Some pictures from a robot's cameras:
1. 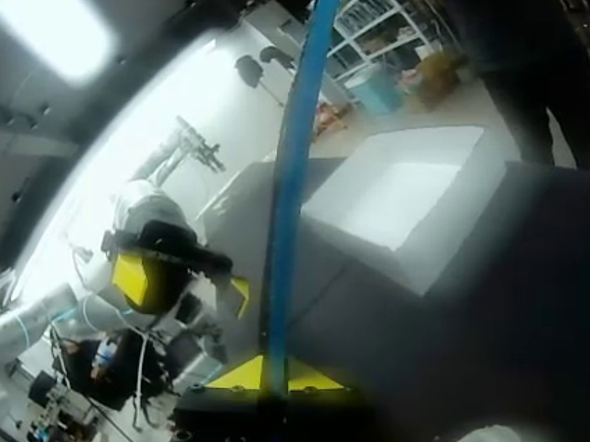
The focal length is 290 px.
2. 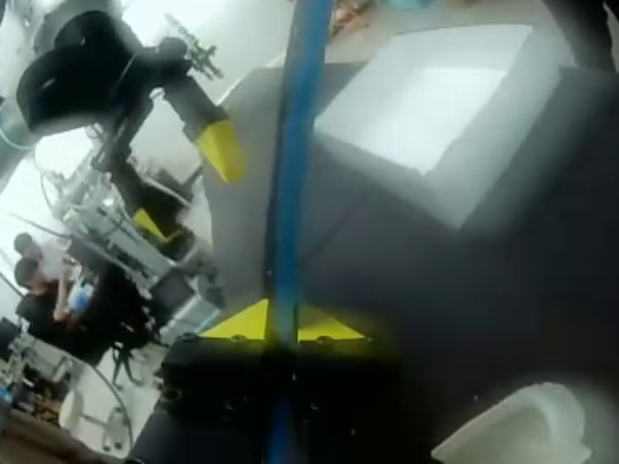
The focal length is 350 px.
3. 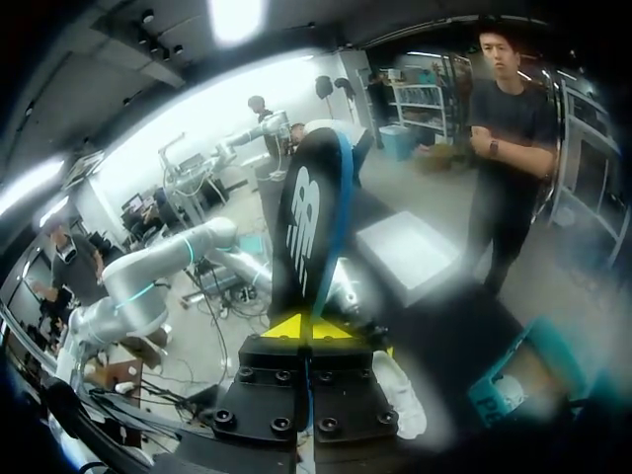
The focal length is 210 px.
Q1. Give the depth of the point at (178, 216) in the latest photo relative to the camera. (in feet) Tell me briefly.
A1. About 5.8 feet.

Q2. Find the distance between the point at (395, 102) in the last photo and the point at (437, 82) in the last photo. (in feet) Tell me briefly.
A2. roughly 4.6 feet

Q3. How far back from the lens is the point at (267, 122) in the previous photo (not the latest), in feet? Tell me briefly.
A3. About 4.3 feet.

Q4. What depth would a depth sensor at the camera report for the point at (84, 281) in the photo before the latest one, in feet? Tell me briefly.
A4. It's about 6.2 feet away.

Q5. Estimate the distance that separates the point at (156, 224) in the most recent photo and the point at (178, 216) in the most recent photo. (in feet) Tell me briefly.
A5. About 6.9 feet.

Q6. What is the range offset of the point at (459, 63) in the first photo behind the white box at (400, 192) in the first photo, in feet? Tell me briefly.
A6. It's 6.7 feet farther away.

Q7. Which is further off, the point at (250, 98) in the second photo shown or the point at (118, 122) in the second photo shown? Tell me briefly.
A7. It would be the point at (250, 98) in the second photo shown.

